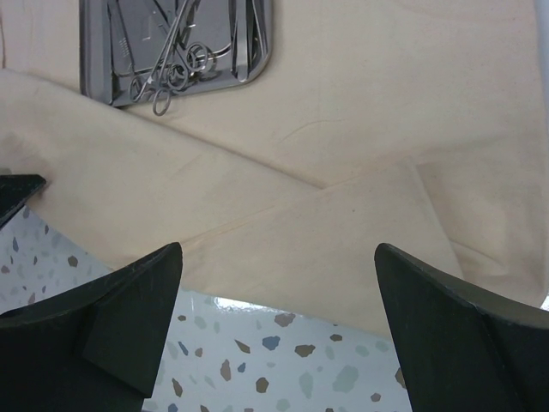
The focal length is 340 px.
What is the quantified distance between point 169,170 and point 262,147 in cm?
10.7

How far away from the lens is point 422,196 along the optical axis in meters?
0.252

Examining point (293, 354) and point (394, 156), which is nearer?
point (394, 156)

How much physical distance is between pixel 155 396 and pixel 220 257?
0.586 feet

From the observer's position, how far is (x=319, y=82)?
0.284 metres

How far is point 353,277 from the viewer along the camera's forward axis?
272mm

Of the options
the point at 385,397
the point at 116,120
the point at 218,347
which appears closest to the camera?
the point at 385,397

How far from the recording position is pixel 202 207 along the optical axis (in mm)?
332

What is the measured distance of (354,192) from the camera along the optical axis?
0.272 metres

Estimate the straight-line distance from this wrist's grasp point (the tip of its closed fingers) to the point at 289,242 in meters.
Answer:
0.146

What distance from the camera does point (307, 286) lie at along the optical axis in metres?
0.288

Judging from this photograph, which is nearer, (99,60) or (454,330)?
(454,330)

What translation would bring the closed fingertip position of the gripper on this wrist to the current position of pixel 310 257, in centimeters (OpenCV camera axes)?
(2.6, 2.1, 13.7)

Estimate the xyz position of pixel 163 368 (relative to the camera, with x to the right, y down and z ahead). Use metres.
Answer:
(-0.126, 0.167, 0.357)

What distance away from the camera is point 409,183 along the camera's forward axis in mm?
256

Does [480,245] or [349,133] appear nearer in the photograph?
[480,245]

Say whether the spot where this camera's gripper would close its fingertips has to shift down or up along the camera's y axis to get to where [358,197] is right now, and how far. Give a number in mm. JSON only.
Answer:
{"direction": "up", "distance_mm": 29}

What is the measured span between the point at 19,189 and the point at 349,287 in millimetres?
363

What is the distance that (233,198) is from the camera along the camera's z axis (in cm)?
31.7

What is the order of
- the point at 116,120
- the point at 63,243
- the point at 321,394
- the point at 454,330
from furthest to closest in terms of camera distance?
the point at 63,243
the point at 116,120
the point at 321,394
the point at 454,330

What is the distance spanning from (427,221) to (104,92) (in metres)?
0.369

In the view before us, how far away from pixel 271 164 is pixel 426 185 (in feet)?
0.427

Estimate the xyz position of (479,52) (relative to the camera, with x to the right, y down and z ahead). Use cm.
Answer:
(14.1, -11.3, 23.7)

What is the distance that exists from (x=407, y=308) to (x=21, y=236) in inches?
20.88

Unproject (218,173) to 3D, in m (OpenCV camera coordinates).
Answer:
(-0.060, -0.036, 0.323)

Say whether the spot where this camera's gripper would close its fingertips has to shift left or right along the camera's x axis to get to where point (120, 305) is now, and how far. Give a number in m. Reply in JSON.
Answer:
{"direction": "left", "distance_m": 0.043}

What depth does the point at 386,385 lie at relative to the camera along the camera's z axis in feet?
0.863
